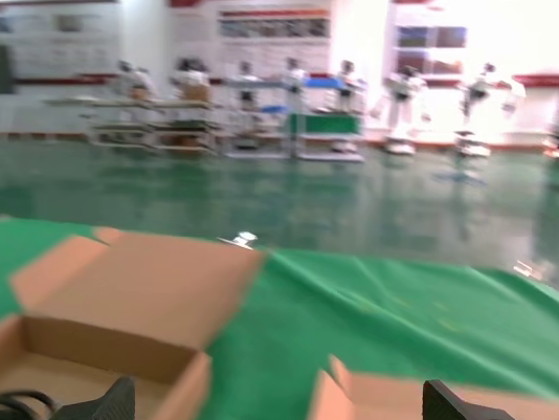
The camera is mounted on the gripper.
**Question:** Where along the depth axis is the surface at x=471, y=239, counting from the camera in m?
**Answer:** around 2.78 m

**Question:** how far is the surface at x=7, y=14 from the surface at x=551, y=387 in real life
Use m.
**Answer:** around 7.20 m

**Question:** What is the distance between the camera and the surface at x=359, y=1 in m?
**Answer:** around 5.31 m

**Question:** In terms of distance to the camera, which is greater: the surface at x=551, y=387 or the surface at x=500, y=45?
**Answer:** the surface at x=500, y=45

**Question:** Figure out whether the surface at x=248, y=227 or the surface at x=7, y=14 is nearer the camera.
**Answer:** the surface at x=248, y=227

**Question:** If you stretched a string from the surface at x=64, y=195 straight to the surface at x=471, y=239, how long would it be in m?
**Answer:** around 3.42 m

